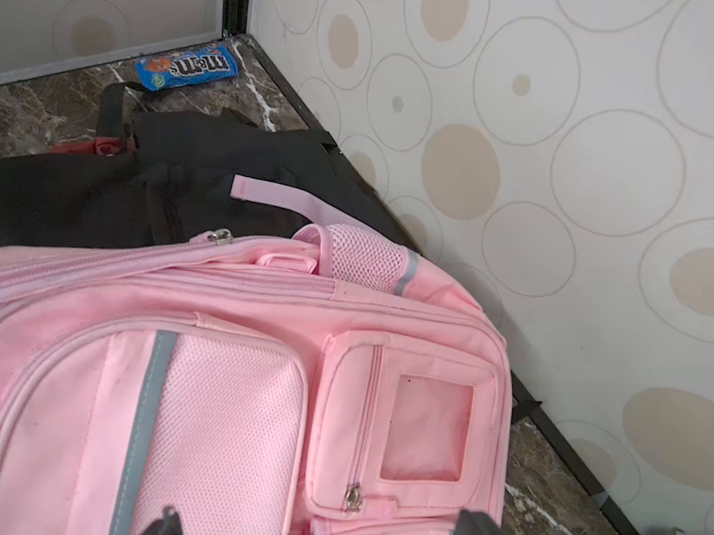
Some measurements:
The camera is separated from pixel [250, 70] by 62 cm.
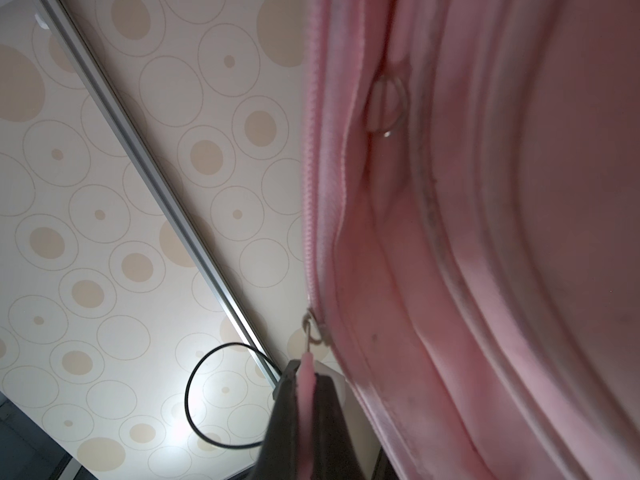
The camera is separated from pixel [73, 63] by 39 cm.
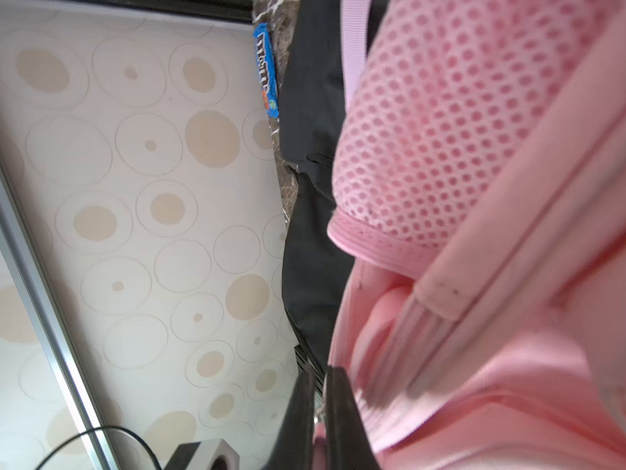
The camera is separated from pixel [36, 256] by 43 cm.
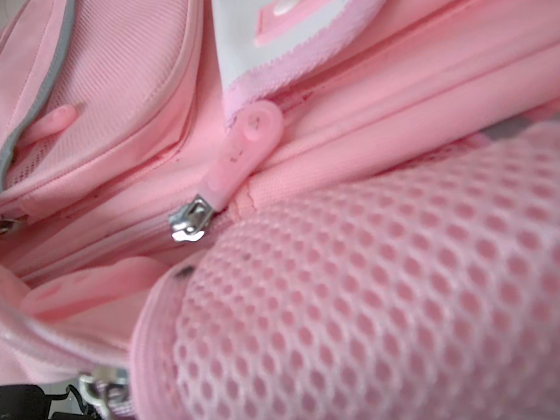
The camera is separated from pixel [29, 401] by 39 cm.
